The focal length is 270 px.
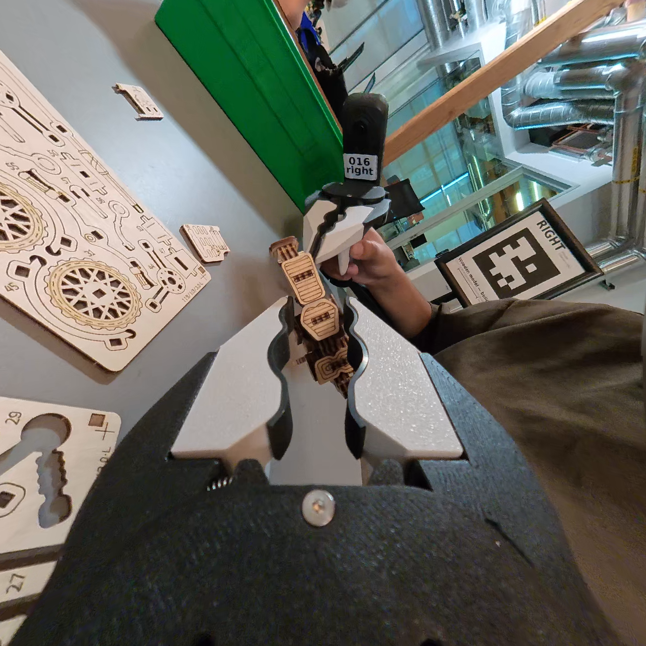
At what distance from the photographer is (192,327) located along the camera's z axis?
153 mm

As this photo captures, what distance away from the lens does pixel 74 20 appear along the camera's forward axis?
0.578 feet

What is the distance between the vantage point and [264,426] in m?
0.069

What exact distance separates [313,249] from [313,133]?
8.33 inches

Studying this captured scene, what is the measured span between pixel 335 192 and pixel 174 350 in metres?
0.242

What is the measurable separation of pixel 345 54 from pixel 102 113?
22.438ft

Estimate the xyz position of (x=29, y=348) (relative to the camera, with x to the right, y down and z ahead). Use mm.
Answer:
(-98, 9, 91)

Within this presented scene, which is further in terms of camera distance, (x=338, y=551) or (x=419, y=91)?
(x=419, y=91)

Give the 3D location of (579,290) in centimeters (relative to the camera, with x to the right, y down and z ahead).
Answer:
(241.6, -30.3, 255.5)

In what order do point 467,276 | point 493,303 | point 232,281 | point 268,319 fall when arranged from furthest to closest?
point 467,276, point 493,303, point 232,281, point 268,319

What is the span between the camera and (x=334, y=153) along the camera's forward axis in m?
0.364

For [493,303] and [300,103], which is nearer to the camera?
[300,103]

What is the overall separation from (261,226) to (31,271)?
0.209 meters

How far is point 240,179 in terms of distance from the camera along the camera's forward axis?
0.954 ft

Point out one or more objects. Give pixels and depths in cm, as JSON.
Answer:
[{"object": "green bin", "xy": [251, 80], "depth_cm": 30.7}, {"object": "layered wooden model assembly", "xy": [307, 279], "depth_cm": 13.6}, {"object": "grey table", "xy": [195, 168], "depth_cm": 22.5}]

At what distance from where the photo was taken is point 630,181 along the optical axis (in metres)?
2.142

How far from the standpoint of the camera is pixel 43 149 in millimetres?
121

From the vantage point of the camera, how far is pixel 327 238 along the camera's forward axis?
0.237 meters
